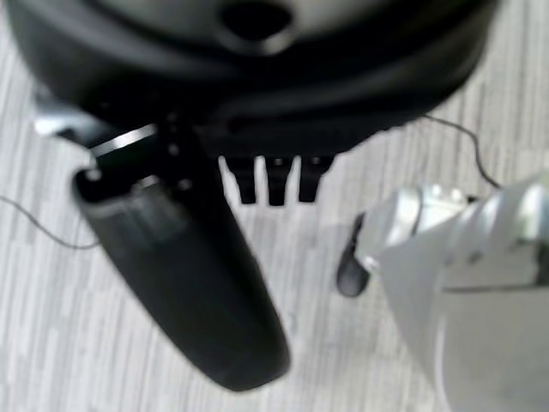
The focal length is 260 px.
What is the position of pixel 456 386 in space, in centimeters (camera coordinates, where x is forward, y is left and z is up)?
(10.5, -7.5, -7.0)

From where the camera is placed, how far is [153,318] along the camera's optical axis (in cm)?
6.2

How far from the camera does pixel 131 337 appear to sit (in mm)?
737

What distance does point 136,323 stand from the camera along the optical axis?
0.734 meters

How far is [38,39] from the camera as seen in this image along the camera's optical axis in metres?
0.039

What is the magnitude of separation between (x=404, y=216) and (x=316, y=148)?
233 mm

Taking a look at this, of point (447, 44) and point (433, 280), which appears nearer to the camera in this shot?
point (447, 44)

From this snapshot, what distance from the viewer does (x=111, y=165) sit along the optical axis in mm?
55

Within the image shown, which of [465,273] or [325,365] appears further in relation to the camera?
[325,365]

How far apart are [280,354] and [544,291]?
0.073 meters

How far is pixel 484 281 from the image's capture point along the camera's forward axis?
87mm

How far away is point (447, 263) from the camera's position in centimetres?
11.3

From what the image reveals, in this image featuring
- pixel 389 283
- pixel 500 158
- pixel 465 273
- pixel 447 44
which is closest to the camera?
pixel 447 44

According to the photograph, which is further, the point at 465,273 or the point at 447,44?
the point at 465,273

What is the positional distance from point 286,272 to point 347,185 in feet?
0.830

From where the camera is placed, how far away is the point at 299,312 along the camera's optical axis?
625 mm

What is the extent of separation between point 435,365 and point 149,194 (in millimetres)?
140

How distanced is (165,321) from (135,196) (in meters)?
0.031

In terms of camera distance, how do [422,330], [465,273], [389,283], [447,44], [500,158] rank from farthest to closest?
[500,158], [389,283], [422,330], [465,273], [447,44]

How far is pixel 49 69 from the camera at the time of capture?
1.70 inches

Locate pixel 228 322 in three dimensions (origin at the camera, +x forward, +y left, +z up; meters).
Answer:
(0.063, 0.011, -0.026)

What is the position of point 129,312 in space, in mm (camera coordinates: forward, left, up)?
(740, 404, -279)
